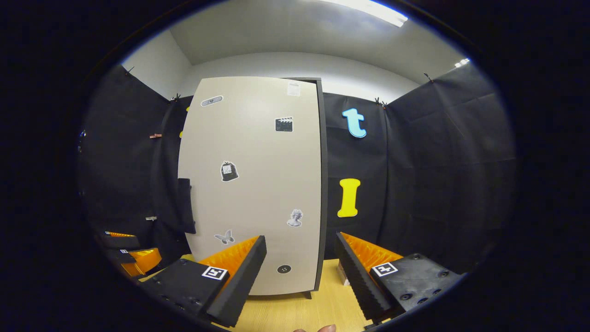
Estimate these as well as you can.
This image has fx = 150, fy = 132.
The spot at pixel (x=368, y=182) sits 39.1 inches from the camera.
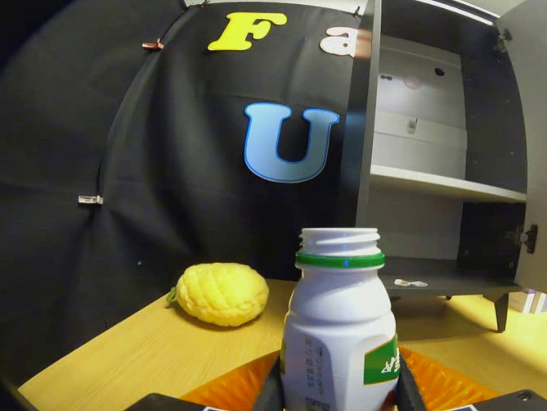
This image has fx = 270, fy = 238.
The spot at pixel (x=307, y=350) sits 3.7 inches from the camera.
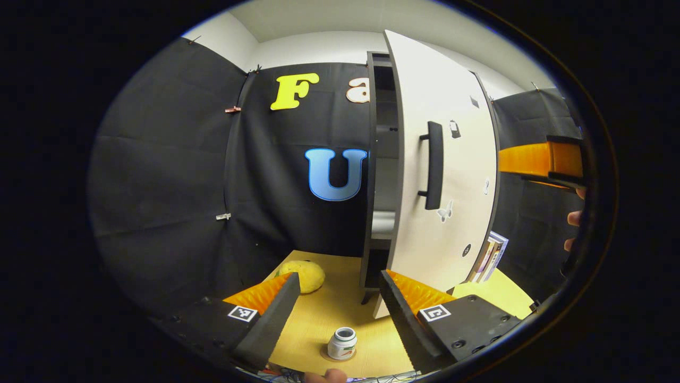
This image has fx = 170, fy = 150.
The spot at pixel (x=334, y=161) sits 35.4 inches from the camera.
